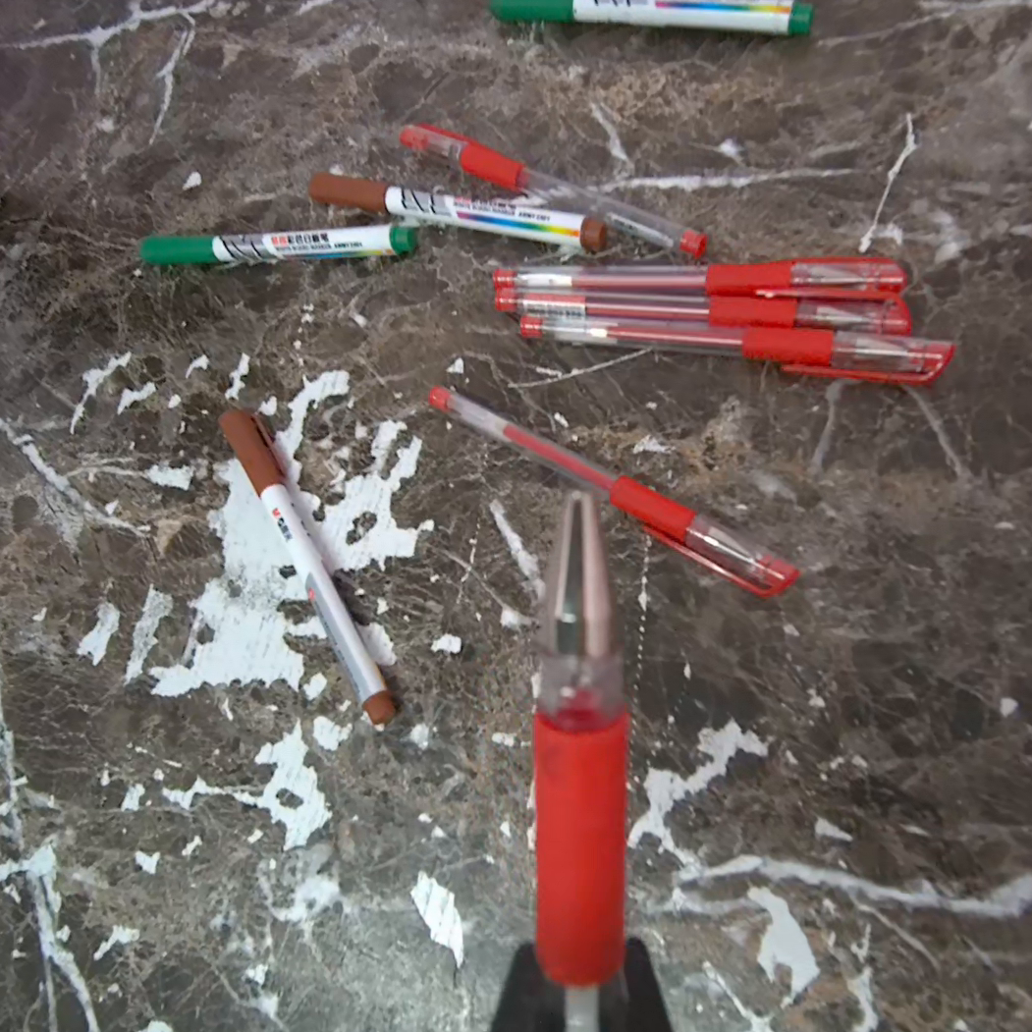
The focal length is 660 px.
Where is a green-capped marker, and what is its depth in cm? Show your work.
Location: (659, 10)
Edges: (491, 1), (812, 17)
Size in pixels = sqrt((812 - 491)**2 + (17 - 1)**2) = 321 px
True size ~ 14.0 cm
Distance = focal length * true size / size in pixels = 660 * 14.0 / 321 = 28.8 cm
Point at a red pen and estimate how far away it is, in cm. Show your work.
Location: (685, 529)
Edges: (430, 392), (788, 586)
Size in pixels = sqrt((788 - 430)**2 + (586 - 392)**2) = 407 px
True size ~ 14.7 cm
Distance = focal length * true size / size in pixels = 660 * 14.7 / 407 = 23.8 cm
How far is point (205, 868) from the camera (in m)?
0.240
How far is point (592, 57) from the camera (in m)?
0.287
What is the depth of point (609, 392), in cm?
24.6
